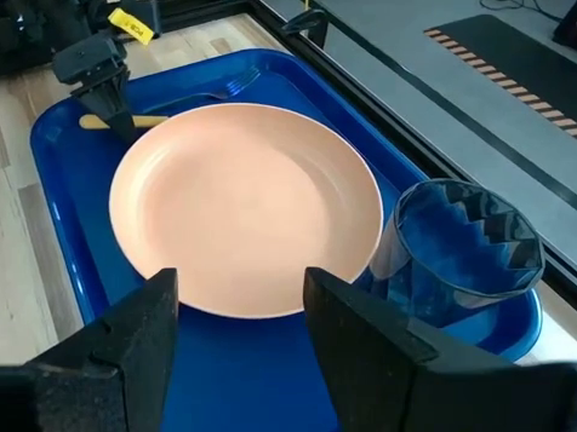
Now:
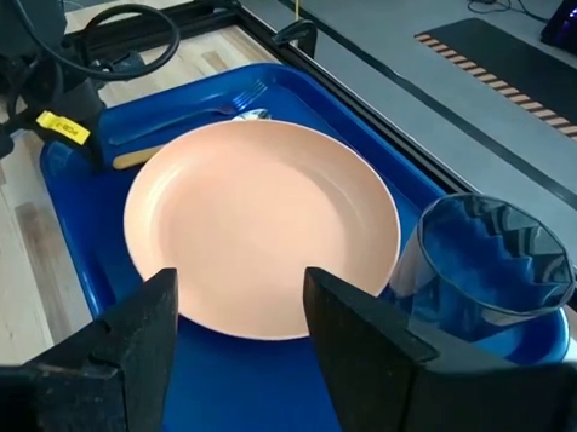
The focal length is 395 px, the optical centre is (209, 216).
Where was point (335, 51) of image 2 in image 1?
[344, 43]
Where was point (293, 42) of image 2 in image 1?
[303, 32]
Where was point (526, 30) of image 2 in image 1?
[538, 29]
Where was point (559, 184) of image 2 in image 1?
[563, 185]
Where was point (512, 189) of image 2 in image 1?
[514, 188]
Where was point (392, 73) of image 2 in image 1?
[399, 67]
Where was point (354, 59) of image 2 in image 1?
[362, 53]
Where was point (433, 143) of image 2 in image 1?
[438, 140]
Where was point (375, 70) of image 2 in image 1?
[382, 65]
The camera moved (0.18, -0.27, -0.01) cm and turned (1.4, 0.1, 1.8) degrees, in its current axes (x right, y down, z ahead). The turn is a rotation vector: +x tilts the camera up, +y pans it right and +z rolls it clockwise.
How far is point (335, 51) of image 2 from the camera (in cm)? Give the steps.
In image 1: (344, 43)
Lens distortion: small
Without the rotation = (344, 43) rotated by (-1.4, -0.1, -1.8) degrees = (337, 50)
Parallax in x = 337 - 335 = 2 px, too small to triangulate
Depth by eye: about 215.7 cm
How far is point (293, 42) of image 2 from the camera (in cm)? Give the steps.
In image 1: (303, 32)
Lens distortion: small
Without the rotation = (303, 32) rotated by (-1.4, -0.1, -1.8) degrees = (296, 41)
Parallax in x = 296 - 293 = 3 px, too small to triangulate
Depth by eye: about 58.3 cm
